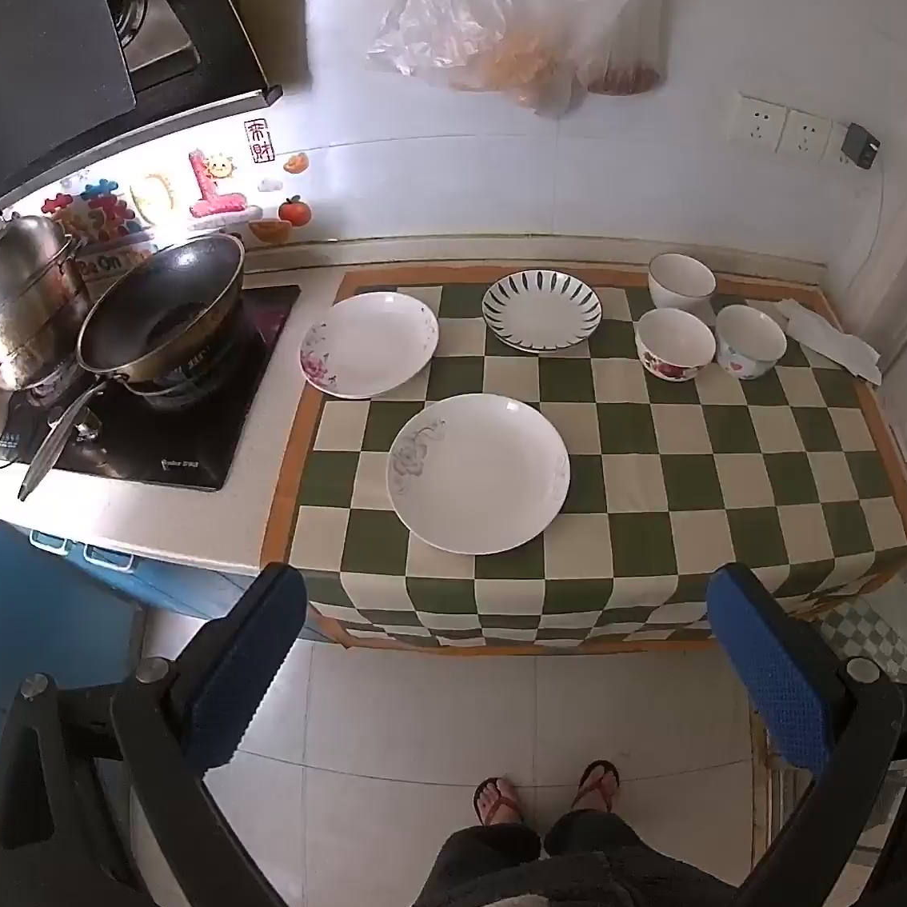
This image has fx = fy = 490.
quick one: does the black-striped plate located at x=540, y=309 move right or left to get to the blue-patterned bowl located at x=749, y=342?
right
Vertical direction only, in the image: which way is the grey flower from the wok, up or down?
down
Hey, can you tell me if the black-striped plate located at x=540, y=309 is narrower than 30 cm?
Yep
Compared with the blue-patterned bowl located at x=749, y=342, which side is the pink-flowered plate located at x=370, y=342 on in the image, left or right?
left
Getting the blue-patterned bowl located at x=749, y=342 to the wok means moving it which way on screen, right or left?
left
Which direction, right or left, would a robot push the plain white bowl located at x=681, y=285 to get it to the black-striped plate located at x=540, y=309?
left
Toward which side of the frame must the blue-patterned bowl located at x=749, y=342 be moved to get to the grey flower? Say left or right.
left
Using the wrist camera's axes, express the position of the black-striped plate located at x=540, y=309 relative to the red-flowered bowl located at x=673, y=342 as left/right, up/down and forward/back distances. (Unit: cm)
left 19.5, up 6.1 and forward 7.4
